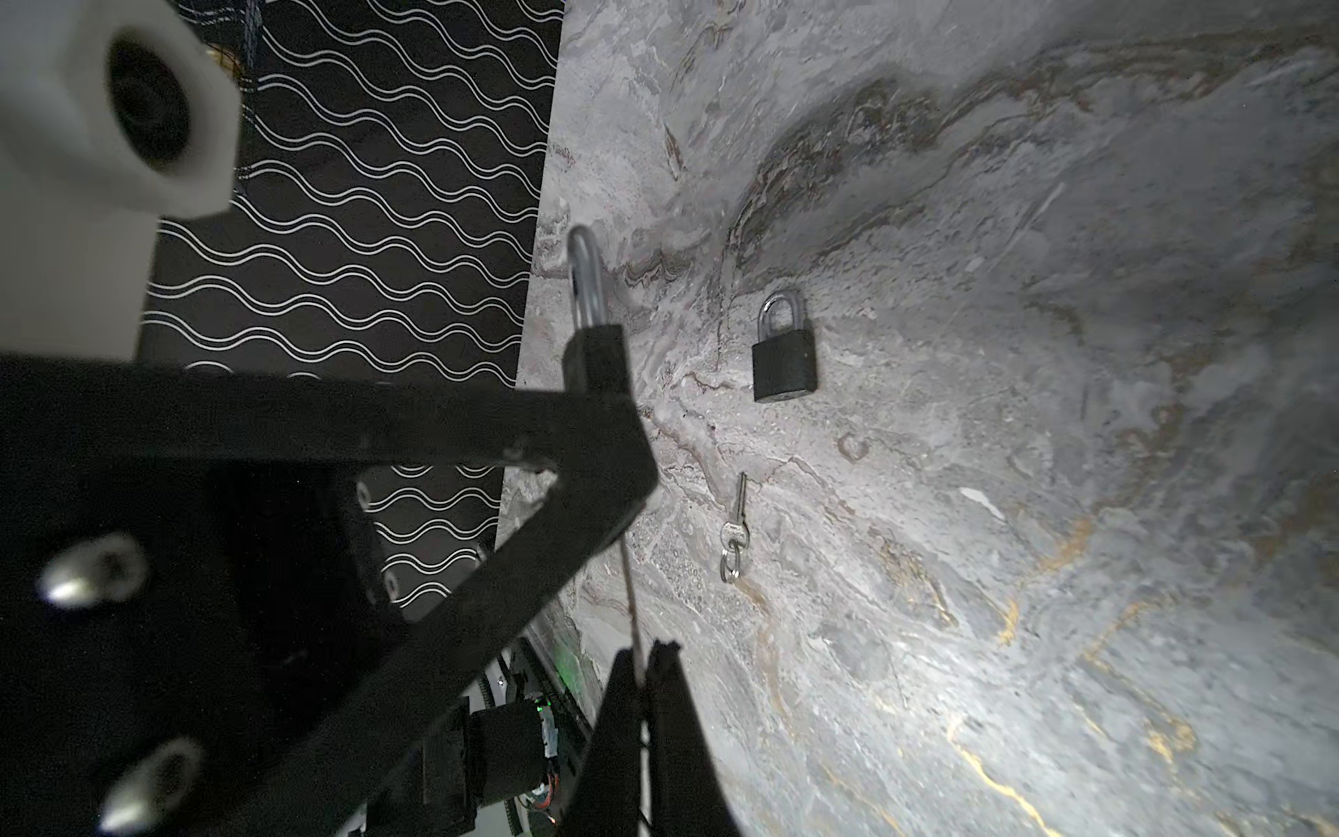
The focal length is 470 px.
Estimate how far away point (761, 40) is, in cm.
26.9
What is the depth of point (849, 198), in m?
0.214
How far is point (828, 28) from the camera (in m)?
0.231
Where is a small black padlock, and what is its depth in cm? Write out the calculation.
Position in the image: (783, 353)
Opposite edges: (752, 347), (814, 343)
Span in pixels = sqrt((814 - 752)^2 + (347 - 343)^2) = 62 px
Physical span ≈ 3.1 cm
Depth = focal length * physical span / span in pixels = 470 * 3.1 / 62 = 23.5 cm
